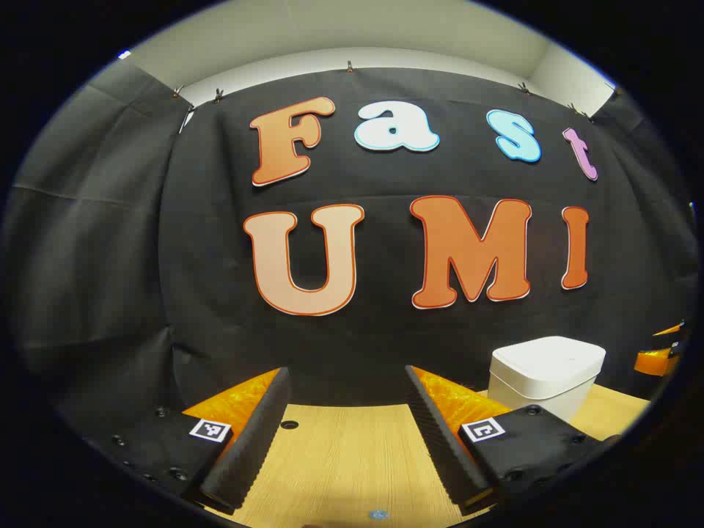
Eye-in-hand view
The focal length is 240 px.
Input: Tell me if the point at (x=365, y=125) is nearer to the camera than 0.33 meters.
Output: no
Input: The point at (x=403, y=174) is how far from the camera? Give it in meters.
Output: about 0.577 meters
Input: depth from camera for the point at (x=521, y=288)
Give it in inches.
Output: about 21.4 inches
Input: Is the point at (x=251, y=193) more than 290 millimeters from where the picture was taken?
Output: yes
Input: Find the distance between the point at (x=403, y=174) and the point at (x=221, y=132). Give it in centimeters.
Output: about 65.6 centimeters
